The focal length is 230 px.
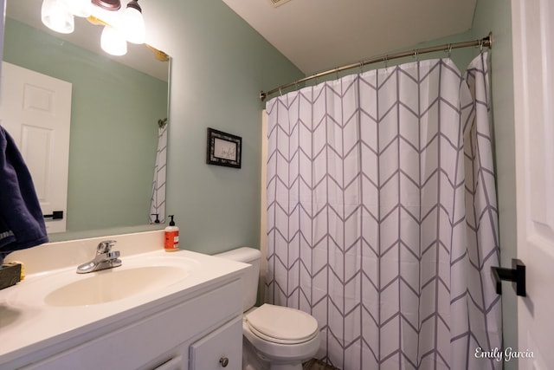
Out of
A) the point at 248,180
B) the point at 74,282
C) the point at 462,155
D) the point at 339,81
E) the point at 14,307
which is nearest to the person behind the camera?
the point at 14,307

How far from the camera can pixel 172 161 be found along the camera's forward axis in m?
1.27

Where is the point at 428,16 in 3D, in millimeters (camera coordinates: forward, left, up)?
(1669, -1101, 1231)

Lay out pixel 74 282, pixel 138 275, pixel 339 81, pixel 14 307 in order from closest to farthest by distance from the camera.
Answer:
pixel 14 307 < pixel 74 282 < pixel 138 275 < pixel 339 81

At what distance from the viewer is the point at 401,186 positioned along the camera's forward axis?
1276 mm

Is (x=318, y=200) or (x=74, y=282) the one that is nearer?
(x=74, y=282)

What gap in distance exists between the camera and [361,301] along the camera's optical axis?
1.38m

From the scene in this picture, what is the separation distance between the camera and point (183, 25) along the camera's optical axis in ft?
4.39

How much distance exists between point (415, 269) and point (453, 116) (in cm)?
83

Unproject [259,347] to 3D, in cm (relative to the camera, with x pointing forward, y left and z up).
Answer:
(121, 9, -86)

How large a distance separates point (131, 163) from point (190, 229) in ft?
1.57

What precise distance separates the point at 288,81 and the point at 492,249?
2.00 metres

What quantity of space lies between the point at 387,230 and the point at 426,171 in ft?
1.27

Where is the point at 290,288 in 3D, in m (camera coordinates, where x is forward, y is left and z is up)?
(1.67, -0.10, -0.75)

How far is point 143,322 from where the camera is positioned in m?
0.62

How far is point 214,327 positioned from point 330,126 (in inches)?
50.4

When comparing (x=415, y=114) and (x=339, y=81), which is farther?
(x=339, y=81)

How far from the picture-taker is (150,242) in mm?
1149

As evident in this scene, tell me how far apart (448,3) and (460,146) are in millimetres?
1148

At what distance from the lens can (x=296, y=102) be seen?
166cm

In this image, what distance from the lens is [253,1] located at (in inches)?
61.3

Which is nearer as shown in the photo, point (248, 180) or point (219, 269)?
point (219, 269)

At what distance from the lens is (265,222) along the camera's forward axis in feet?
6.19
